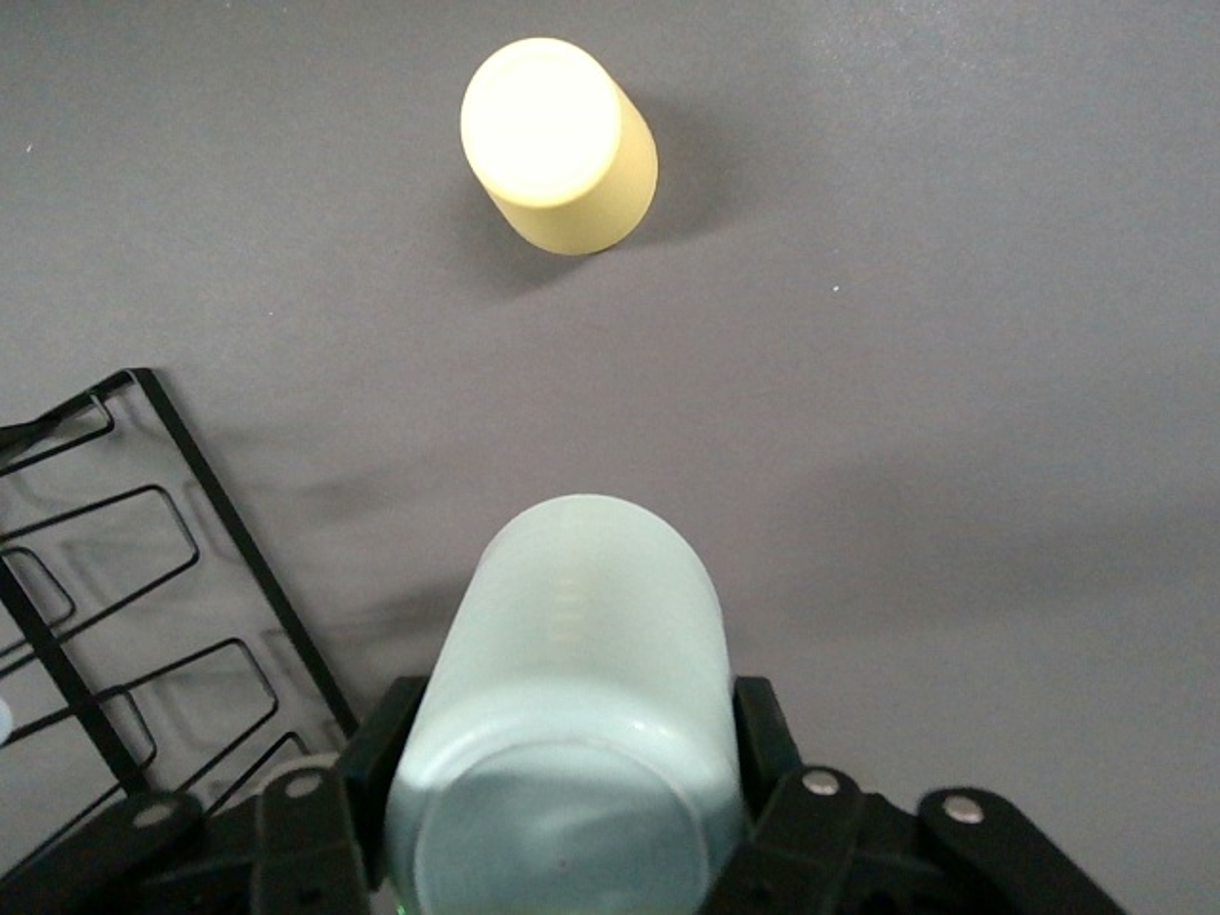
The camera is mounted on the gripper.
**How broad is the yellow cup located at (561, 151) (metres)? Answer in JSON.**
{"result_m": 0.058}

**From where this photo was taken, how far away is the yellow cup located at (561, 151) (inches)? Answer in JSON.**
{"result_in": 10.0}

